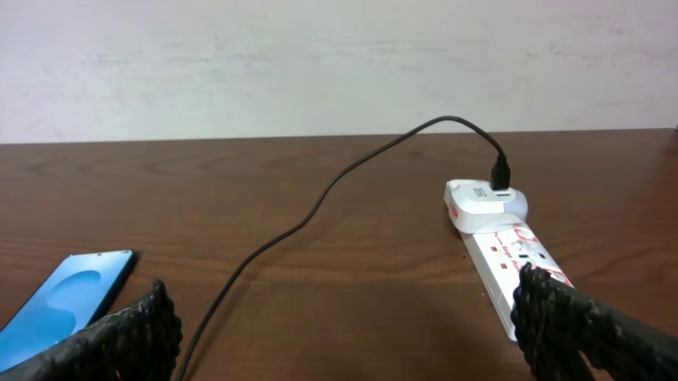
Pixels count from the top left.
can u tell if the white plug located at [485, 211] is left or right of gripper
right

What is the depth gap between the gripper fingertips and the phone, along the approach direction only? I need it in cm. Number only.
16.2

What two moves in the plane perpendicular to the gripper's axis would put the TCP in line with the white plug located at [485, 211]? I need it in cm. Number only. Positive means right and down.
13.9, 8.1

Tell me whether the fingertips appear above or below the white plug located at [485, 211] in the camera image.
below

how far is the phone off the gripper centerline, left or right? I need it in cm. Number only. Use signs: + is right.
-23.8

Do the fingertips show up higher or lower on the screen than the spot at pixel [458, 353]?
higher

